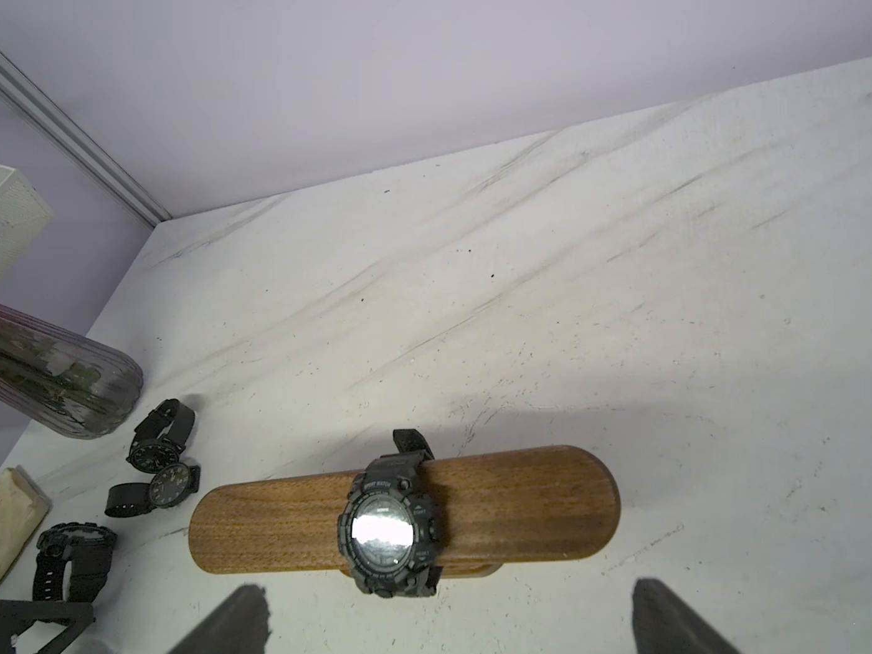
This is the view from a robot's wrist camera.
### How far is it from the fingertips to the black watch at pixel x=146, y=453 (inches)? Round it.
17

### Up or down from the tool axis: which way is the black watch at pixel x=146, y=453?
down

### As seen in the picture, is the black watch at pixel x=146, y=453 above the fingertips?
yes

